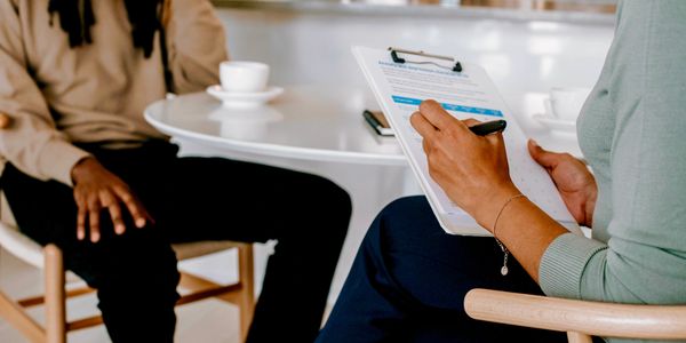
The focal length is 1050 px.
Q: Determine the distance from the knit sweater cuff at 566,264 to the white teacup at 244,76.
A: 75 centimeters.
Q: If you measured the white paper form with a tape, what would you get along its longest side?
A: 38 centimeters.
Q: which is deeper the metal clipboard clip or the gold bracelet
A: The metal clipboard clip.
